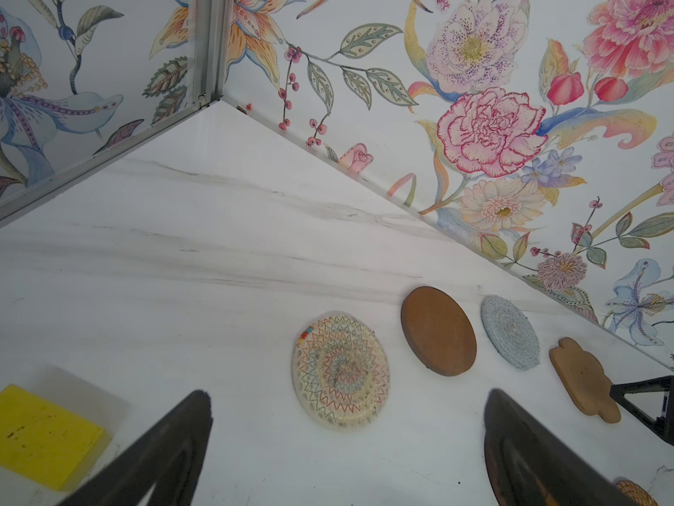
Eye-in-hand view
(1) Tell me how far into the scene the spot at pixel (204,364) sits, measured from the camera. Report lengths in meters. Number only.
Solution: 0.245
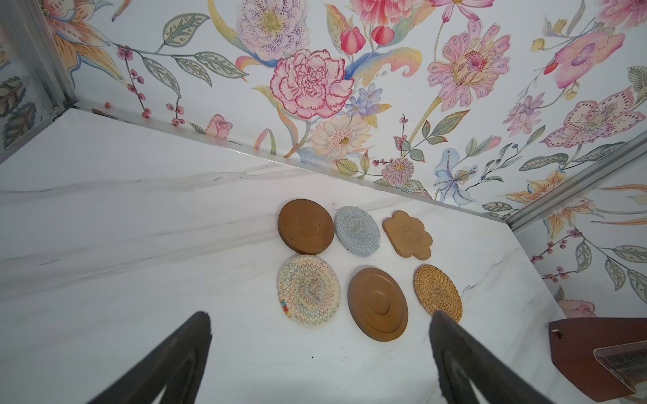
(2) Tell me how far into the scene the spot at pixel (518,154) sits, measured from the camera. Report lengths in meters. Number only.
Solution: 0.574
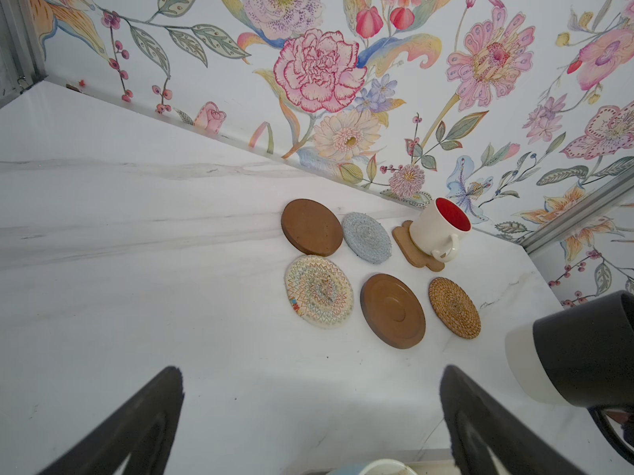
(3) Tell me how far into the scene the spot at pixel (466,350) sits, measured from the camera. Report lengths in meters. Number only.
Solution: 0.434
